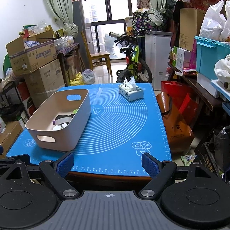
Input: Could you tell me whether the tissue box at (130, 92) would fit into a gap 44 millimeters wide? Answer in JSON.
Output: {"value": false}
Input: Along the viewing direction, how far away is the blue mat at (119, 124)? Report lengths in mm. Answer in JSON.
Output: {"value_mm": 570}
Input: Pick the farther one: the beige bin at (82, 113) or the tissue box at (130, 92). Answer in JSON.
Output: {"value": "tissue box"}
Input: Give me the direct distance from the tissue box at (130, 92) to the blue mat at (119, 124). Report lengths in mm. Answer in JSON.
Output: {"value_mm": 213}
